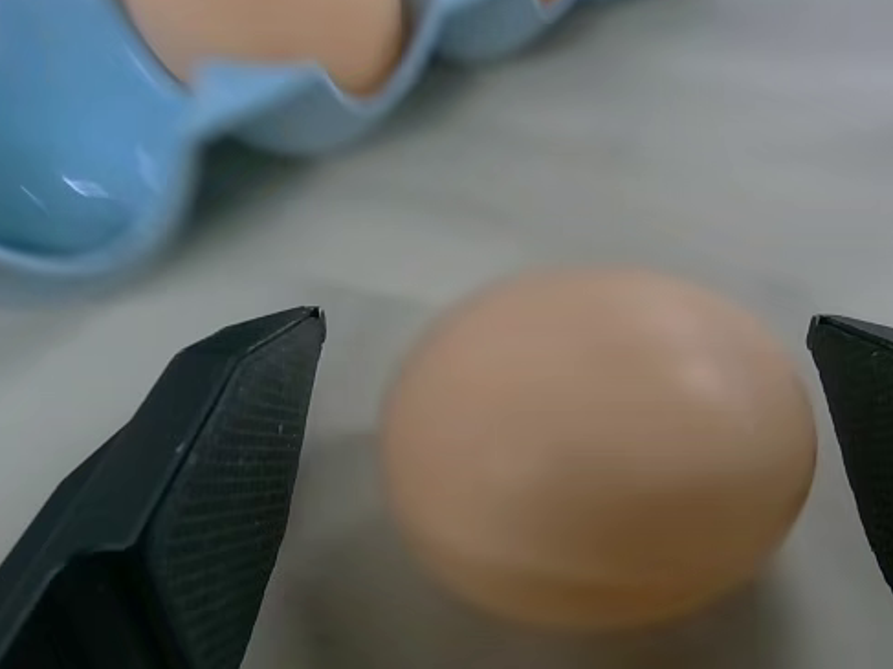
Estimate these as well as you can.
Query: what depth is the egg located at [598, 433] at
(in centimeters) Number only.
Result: 7.6
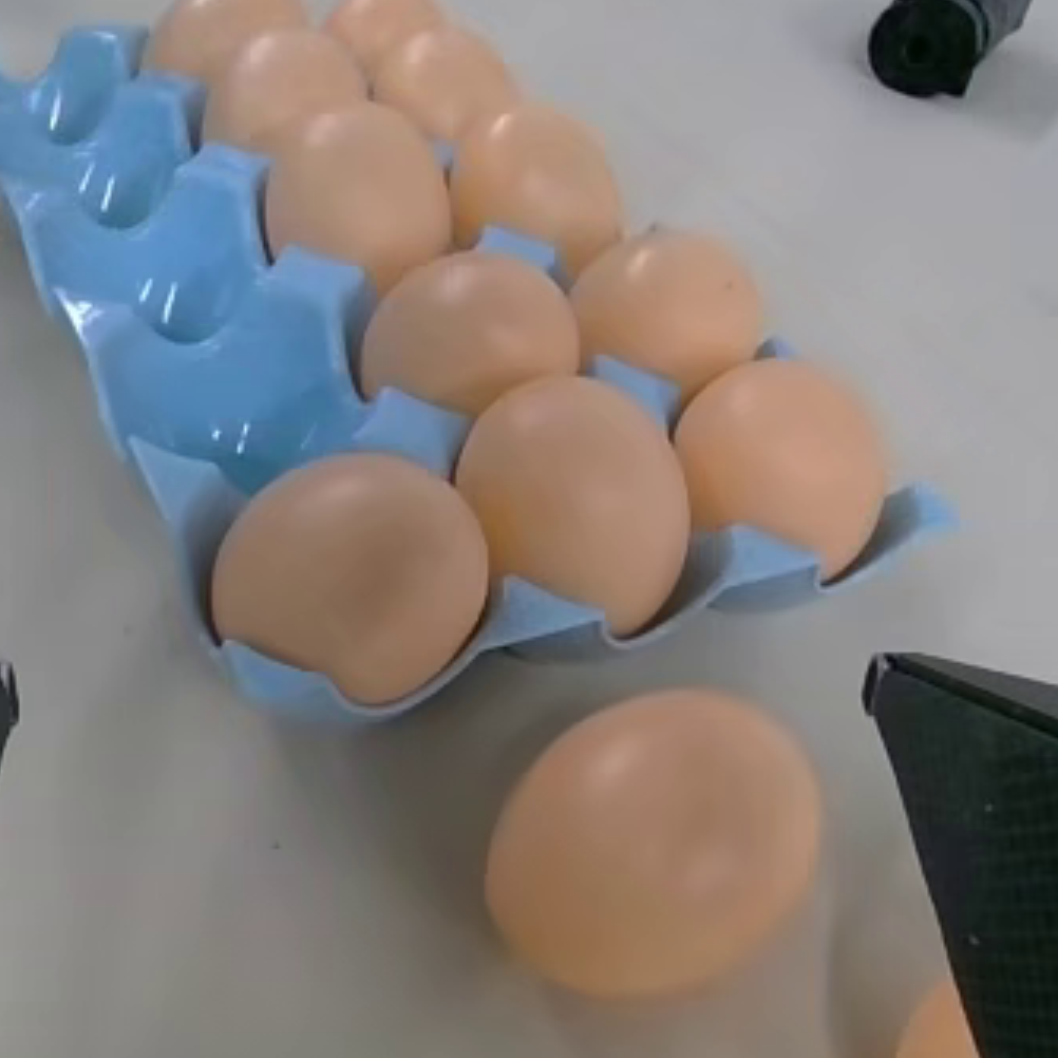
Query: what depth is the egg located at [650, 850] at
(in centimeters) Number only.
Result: 16.0
